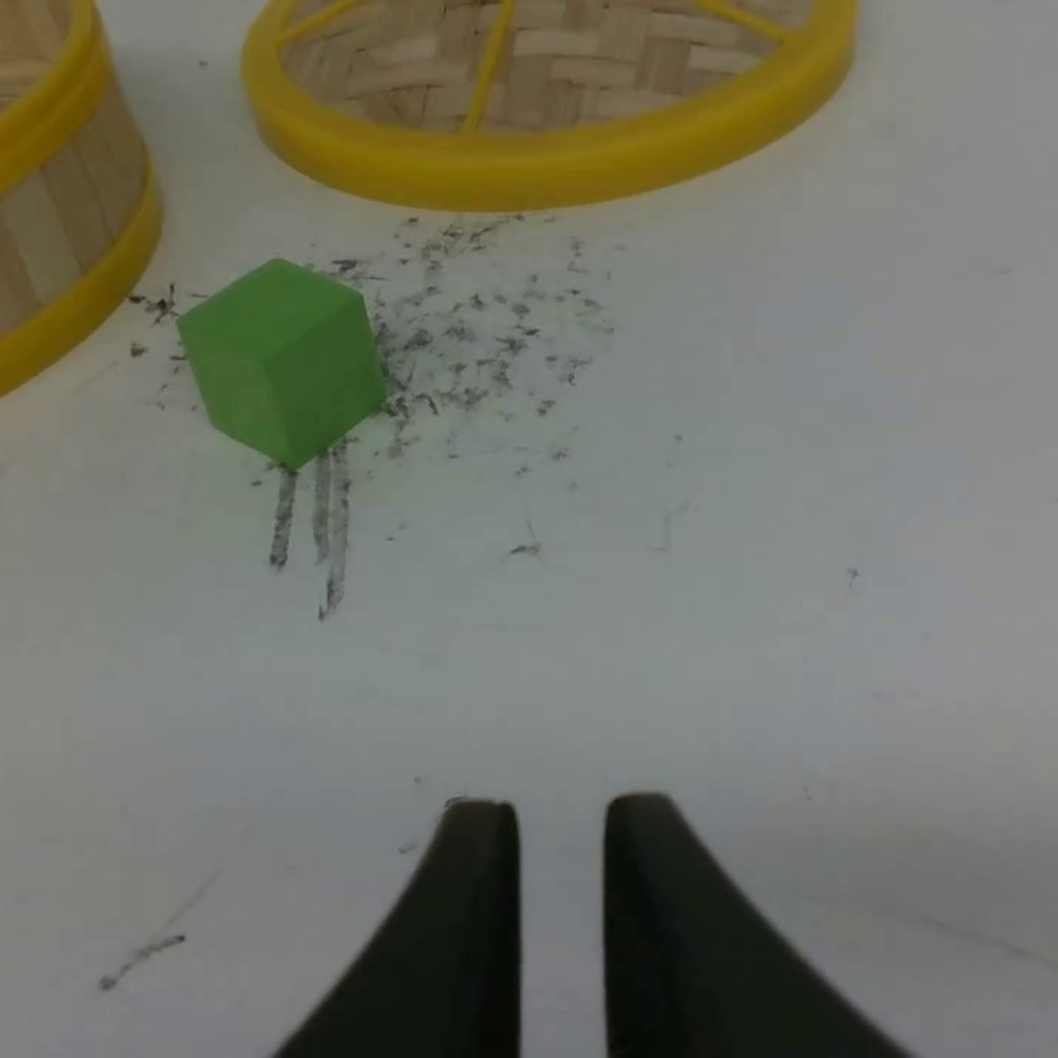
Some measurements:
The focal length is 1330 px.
Query: Not the length, the width: how wide is the green cube?
Result: Around 4.9 centimeters.
Query: The green cube — depth?
Result: Around 31.9 centimeters.
